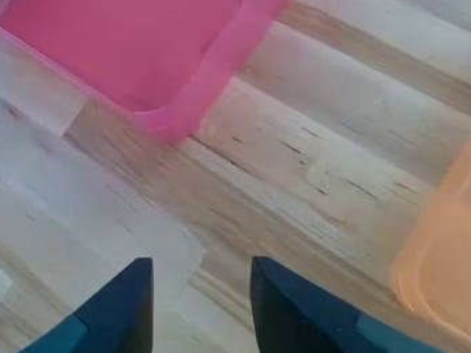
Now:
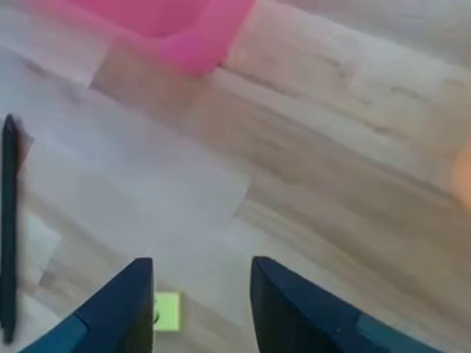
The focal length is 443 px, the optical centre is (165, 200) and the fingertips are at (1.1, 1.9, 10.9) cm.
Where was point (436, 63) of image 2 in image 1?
[387, 166]
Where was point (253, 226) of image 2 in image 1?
[205, 297]
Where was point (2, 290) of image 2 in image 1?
out of view
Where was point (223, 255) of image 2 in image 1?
[172, 323]
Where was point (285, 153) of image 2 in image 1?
[242, 229]
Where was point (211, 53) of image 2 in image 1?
[184, 125]
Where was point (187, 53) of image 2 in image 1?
[161, 126]
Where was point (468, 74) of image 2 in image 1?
[415, 181]
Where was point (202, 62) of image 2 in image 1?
[174, 132]
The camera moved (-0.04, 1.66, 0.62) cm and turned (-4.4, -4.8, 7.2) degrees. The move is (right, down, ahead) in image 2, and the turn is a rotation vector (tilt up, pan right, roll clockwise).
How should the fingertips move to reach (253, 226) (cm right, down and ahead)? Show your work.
Same point in image 1: (205, 297)
Lens distortion: small
Corrected for the turn = (205, 297) rotated by (4.4, 4.8, -7.2) degrees = (252, 255)
Parallax in y = 255 − 226 = 29 px
Pixels from centre = 255 − 200 = 55 px
Depth = (focal length × move down − pixels from centre × move ahead) / parallax = (443 × 1.66 − 55 × 0.62) / 29 = (735.38 − 34.1) / 29 = 701.28 / 29 = 24.2 cm
Right of the camera = (x − centre x) × depth / focal length = (253 − 165) × 24.2 / 443 = 4.8 cm
Down from the camera = (y − centre y) × depth / focal length = (226 − 200) × 24.2 / 443 = 1.4 cm
From the fingertips = (right, down, depth) − fingertips = (4.8, 1.4, 24.2) − (1.1, 1.9, 10.9) = (3.7, -0.5, 13.3) cm
Between the fingers? no
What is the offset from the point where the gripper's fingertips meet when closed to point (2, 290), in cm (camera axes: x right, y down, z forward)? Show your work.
Same point in image 1: out of view, so can't triangulate
Estimated depth ≈ 27.7 cm
Right of the camera = (x − centre x) × depth / focal length = (2 − 165) × 27.7 / 443 = -10.2 cm
Down from the camera = (y − centre y) × depth / focal length = (290 − 200) × 27.7 / 443 = 5.6 cm
From the fingertips = (right, down, depth) − fingertips = (-10.2, 5.6, 27.7) − (1.1, 1.9, 10.9) = (-11.3, 3.7, 16.8) cm
Between the fingers? no
